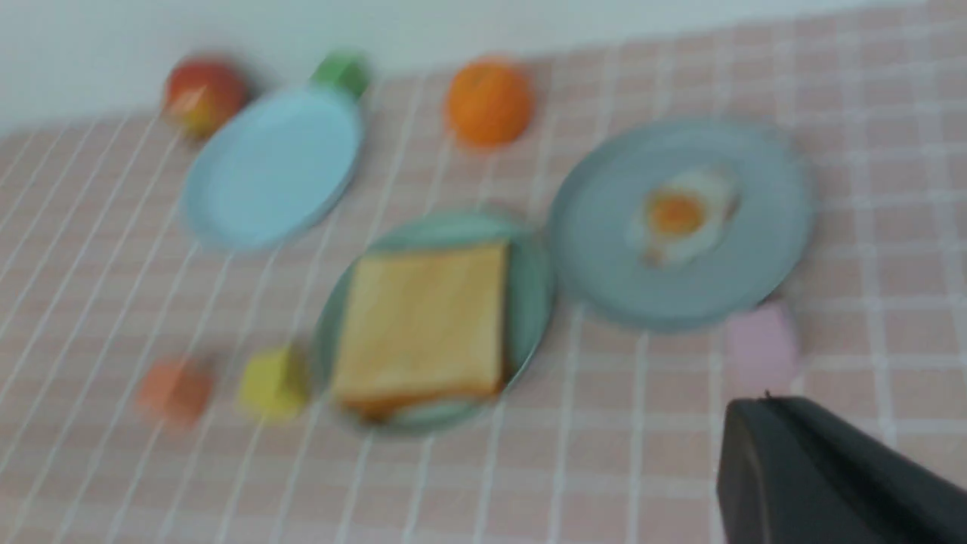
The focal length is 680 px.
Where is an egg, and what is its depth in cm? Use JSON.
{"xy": [683, 214], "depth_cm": 50.7}
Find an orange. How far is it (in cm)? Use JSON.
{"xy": [488, 97], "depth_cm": 56.3}
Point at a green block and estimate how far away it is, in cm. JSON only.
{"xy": [341, 72], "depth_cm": 68.5}
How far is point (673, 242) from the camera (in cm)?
49.9
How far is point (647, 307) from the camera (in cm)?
48.3
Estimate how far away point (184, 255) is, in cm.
66.1
